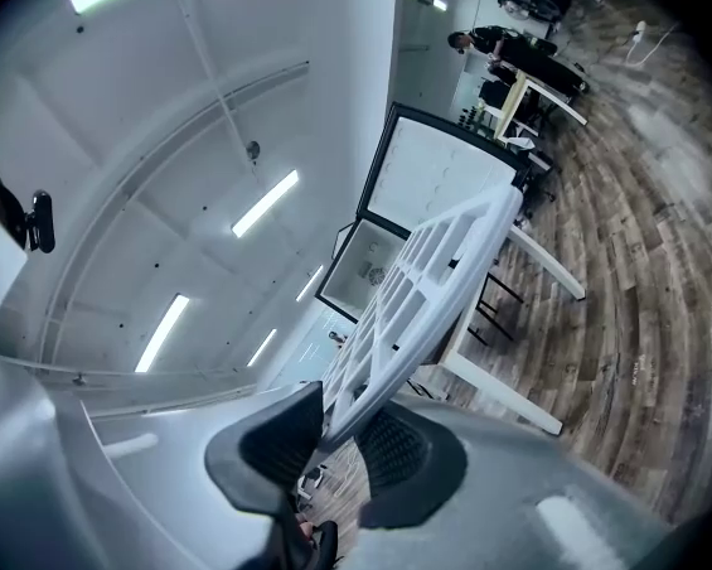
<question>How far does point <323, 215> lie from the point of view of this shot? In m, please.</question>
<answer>4.45</answer>
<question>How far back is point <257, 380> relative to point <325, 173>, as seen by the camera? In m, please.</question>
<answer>1.04</answer>
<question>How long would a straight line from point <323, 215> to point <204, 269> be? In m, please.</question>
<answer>2.90</answer>
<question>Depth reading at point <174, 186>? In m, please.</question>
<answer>1.53</answer>
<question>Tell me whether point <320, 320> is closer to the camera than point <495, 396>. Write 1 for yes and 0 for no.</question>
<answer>0</answer>
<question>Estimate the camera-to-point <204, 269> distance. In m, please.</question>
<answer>2.56</answer>
